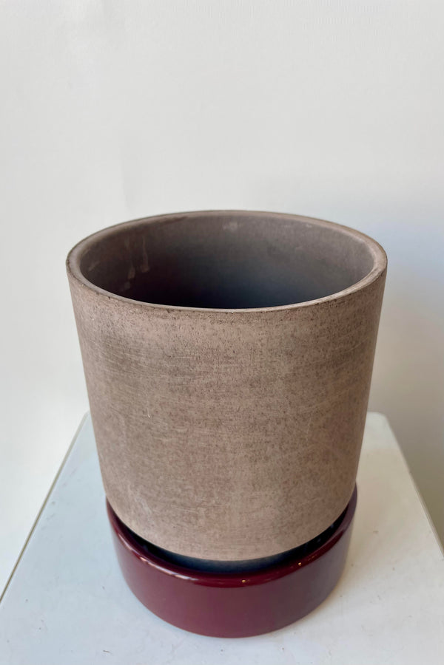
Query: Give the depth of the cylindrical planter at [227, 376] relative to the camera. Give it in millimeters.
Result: Estimated at 394 mm.
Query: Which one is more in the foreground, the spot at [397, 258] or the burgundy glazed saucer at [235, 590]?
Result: That's the burgundy glazed saucer at [235, 590].
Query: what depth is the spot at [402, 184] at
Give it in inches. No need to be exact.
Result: Looks like 24 in.
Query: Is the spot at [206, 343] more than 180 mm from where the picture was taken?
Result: Yes
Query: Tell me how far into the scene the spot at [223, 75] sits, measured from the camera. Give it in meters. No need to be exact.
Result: Close to 0.57 m.
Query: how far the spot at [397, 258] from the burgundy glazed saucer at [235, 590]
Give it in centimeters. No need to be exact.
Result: Roughly 29 cm.
